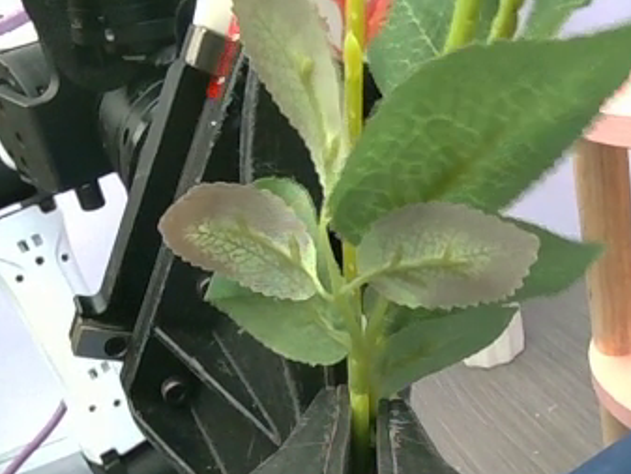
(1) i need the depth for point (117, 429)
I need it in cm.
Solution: 55.3 cm
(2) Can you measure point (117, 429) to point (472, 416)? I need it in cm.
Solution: 35.2 cm
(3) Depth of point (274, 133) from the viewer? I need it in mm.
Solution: 163 mm
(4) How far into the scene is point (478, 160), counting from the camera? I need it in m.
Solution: 0.110 m
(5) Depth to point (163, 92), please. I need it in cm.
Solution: 18.4 cm
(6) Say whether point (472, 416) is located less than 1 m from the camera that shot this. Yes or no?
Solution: Yes
